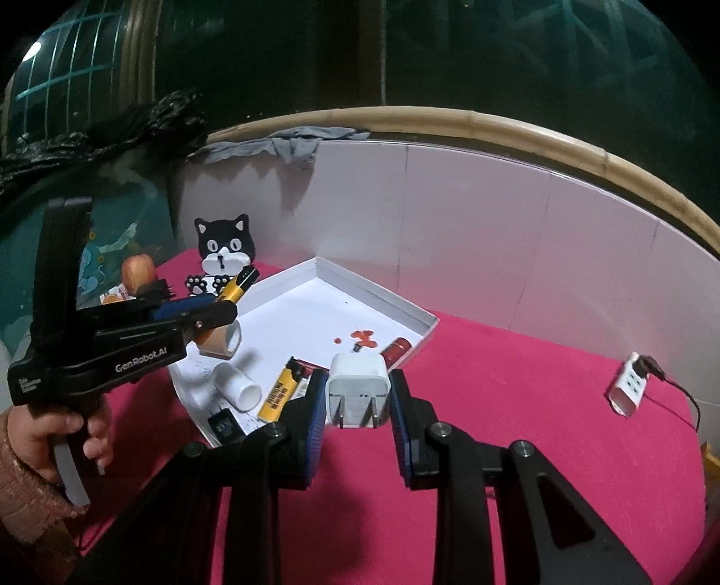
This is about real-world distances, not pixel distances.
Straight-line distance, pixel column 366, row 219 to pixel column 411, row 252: 8.3 centimetres.
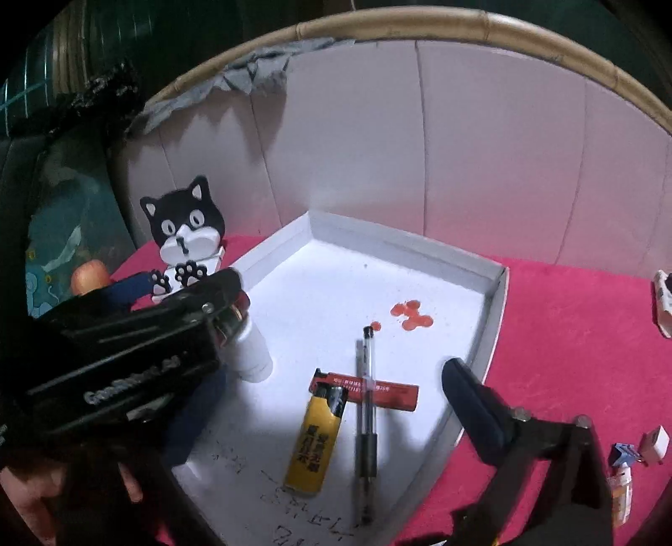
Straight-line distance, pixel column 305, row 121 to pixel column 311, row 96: 3.0 centimetres.
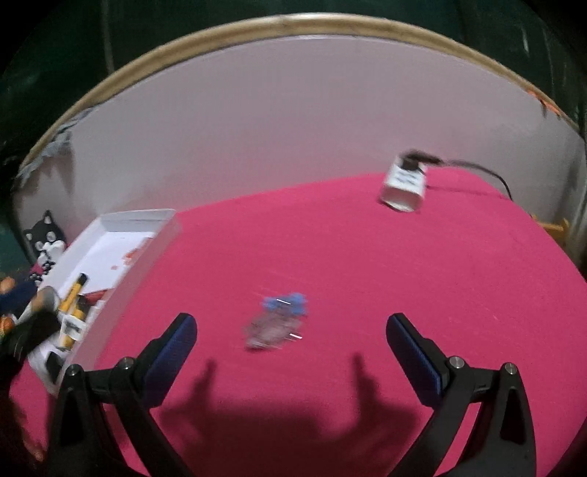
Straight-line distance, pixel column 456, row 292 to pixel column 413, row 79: 34.3 centimetres.
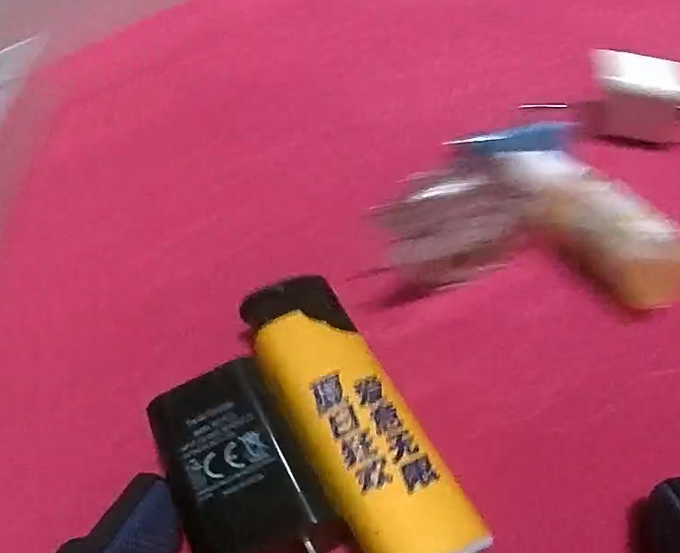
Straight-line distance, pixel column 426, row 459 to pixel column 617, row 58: 15.0 centimetres.
